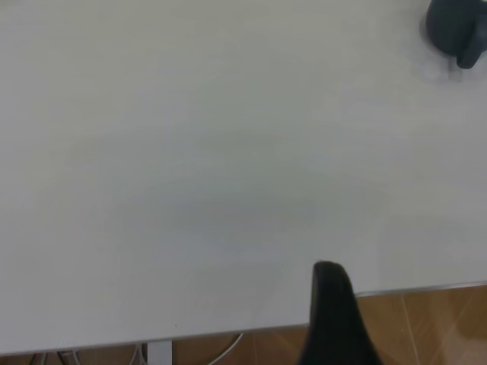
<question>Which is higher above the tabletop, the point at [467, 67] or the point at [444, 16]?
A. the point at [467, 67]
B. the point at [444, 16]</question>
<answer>B</answer>
